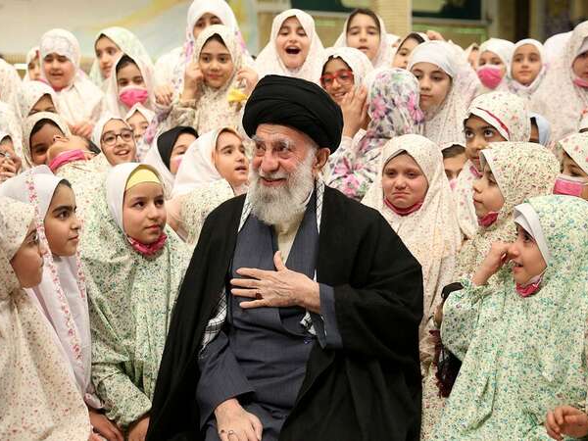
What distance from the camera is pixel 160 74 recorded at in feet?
25.7

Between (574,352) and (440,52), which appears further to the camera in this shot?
(440,52)

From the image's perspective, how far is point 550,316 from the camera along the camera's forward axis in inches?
138

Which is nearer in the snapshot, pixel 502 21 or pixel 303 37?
pixel 303 37

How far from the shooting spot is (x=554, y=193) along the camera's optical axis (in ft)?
14.2

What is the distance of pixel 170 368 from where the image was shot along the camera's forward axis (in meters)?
3.62

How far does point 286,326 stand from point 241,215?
20.4 inches

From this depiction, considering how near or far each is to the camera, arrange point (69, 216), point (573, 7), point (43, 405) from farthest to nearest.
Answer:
point (573, 7) → point (69, 216) → point (43, 405)

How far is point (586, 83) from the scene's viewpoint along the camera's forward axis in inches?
276

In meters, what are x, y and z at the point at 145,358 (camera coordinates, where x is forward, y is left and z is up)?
(4.18, 0.68, -0.63)

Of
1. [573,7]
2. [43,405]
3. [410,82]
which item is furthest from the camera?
[573,7]

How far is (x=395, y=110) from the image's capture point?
542 cm

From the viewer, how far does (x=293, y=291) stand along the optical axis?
3.46 metres

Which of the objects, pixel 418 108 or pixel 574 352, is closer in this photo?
pixel 574 352

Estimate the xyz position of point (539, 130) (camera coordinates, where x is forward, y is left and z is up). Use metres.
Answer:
(5.92, -1.57, 0.57)

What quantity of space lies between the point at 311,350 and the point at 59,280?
3.92 ft

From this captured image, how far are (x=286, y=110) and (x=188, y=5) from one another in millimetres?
9873

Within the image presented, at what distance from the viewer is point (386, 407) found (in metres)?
3.45

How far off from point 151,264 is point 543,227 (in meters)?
1.84

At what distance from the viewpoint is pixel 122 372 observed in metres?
4.20

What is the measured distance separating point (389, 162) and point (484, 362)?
141 cm

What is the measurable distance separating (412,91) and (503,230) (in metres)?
1.54

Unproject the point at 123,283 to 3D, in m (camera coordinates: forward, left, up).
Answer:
(4.27, 0.80, -0.30)
